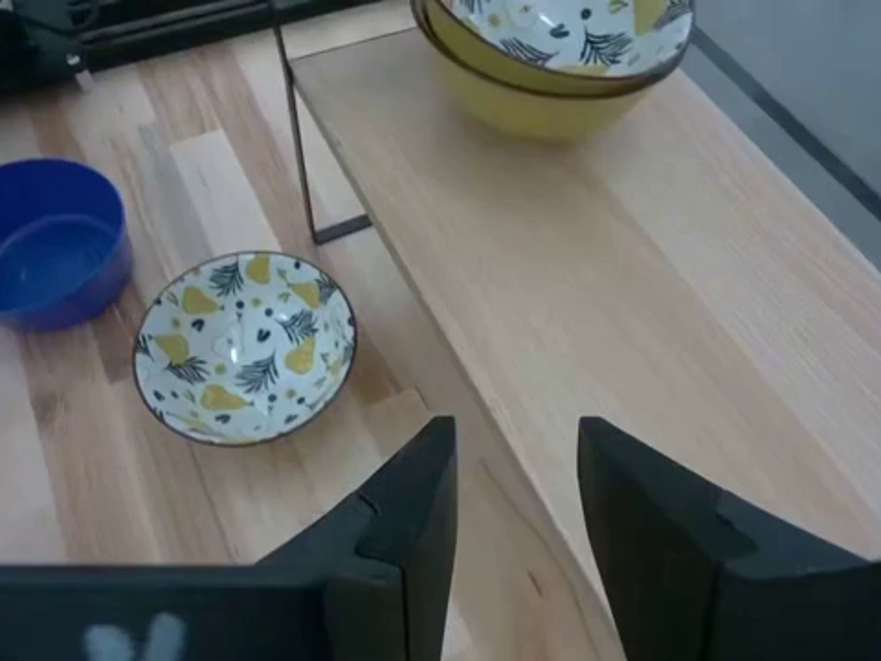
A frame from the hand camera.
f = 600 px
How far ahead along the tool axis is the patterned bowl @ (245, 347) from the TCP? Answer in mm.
250mm from the fingertips.
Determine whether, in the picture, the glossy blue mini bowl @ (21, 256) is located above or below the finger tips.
In the picture, the glossy blue mini bowl @ (21, 256) is above the finger tips.
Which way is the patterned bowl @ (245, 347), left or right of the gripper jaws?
Left, I think.
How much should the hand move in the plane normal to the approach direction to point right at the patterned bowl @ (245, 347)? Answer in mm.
It's 147mm left and 84mm down.
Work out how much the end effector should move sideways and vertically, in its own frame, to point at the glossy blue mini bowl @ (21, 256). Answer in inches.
Move the gripper 12.3in left and 1.4in down.
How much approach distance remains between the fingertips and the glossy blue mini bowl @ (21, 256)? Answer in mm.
That'd be 299mm.
